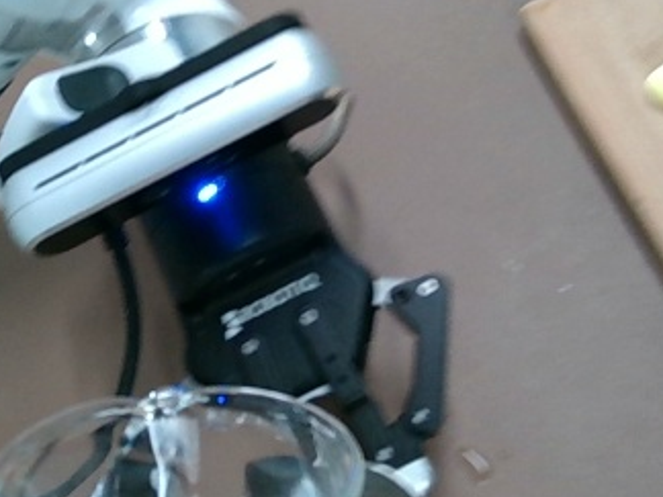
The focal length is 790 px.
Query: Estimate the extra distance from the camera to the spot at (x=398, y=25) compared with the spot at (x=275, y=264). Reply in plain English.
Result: Approximately 18.3 cm.
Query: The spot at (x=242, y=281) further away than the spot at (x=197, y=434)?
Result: Yes.
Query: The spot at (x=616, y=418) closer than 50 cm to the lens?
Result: Yes.
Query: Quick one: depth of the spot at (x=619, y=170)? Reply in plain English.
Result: It's 38.2 cm away.
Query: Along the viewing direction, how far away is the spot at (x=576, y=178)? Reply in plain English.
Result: About 40.3 cm from the camera.
